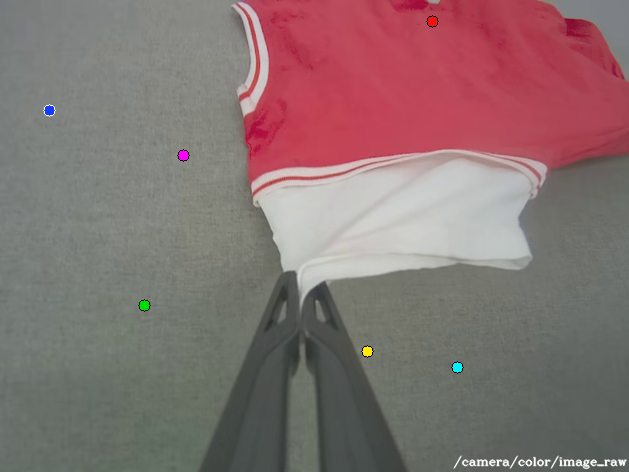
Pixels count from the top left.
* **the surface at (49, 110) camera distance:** 222 mm
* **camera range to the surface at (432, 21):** 322 mm
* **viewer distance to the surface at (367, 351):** 192 mm
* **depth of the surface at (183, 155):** 216 mm
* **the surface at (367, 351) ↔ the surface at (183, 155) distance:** 174 mm
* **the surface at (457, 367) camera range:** 200 mm
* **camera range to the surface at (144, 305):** 177 mm
